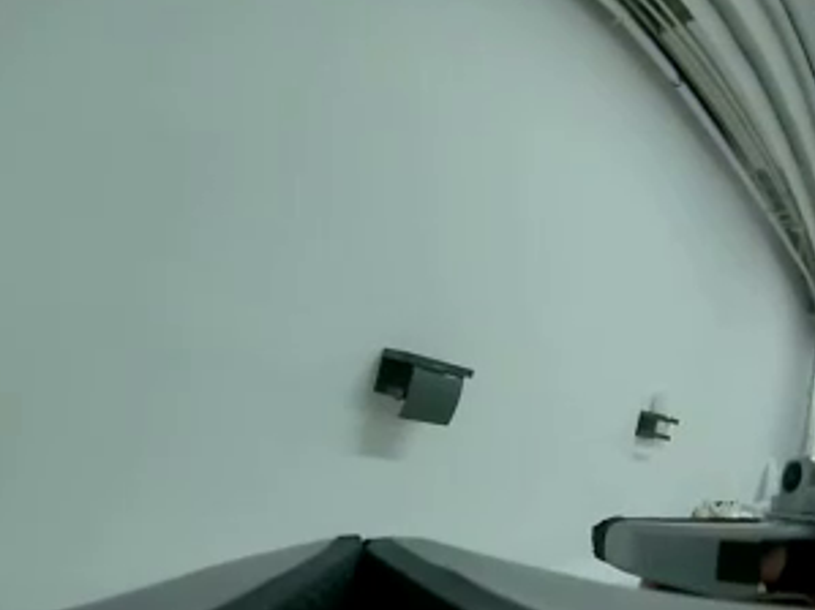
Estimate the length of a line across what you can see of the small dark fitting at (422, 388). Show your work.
True size ≈ 18.6 cm
Endpoints: (374, 375), (458, 399)
Apparent size = √((458 − 374)² + (399 − 375)²) = 87 px
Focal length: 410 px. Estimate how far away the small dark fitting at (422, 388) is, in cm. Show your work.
Distance from the camera = focal length × true size ÷ apparent size = 410 × 18.6 ÷ 87 = 87.7 cm
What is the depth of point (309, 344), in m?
0.82
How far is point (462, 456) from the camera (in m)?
1.01
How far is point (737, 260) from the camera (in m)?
1.83
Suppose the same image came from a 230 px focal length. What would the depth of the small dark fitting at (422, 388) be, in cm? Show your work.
Distance from the camera = focal length × true size ÷ apparent size = 230 × 18.6 ÷ 87 = 49.2 cm
